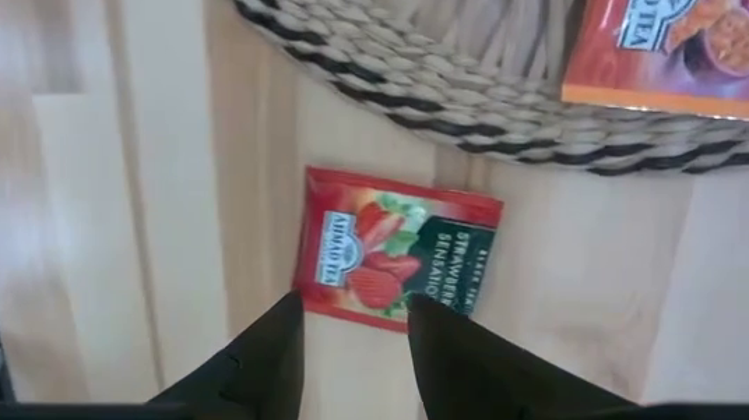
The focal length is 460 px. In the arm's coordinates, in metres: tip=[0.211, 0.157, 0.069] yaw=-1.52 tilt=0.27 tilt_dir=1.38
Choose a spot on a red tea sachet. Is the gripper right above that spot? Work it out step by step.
Red tea sachet: pixel (397, 250)
Spot straight below the gripper: (390, 226)
Gap right in the image ~ 0.004 m
Gap up in the image ~ -0.009 m
Image right, in the arm's axes = (cos(yaw), sin(yaw)) = (cos(-1.52), sin(-1.52)) = (0.051, -0.999)
Image up, in the arm's axes = (-sin(yaw), cos(yaw)) = (0.999, 0.051)
Move = gap right * image right + gap up * image up = 0.004 * (0.051, -0.999) + (-0.009) * (0.999, 0.051) = (-0.009, -0.004) m
New position = tip + move = (0.211, 0.157) + (-0.009, -0.004) = (0.202, 0.153) m
Distance to move = sqrt((-0.009)**2 + (-0.004)**2) = 0.010 m
Lined up (within 0.02 m)? 0.010 < 0.02, so yes
